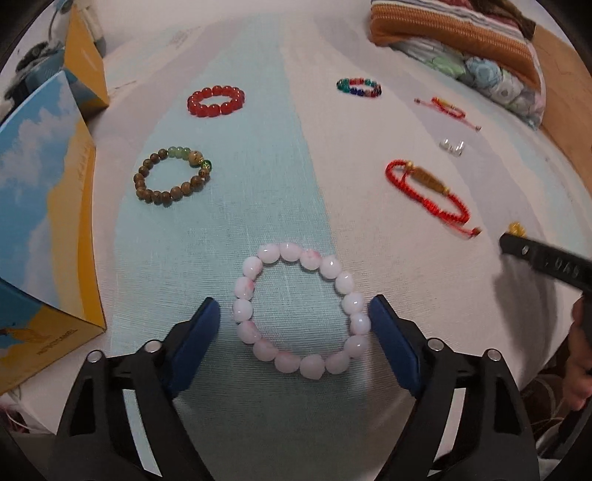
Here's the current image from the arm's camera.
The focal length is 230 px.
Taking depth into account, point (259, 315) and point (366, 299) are 0.057 m apart.
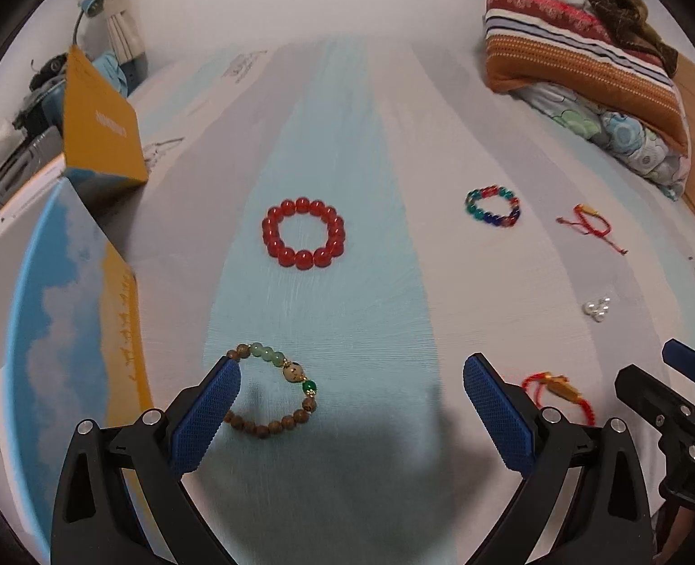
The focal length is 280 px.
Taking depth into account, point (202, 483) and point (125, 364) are 0.089 m apart.
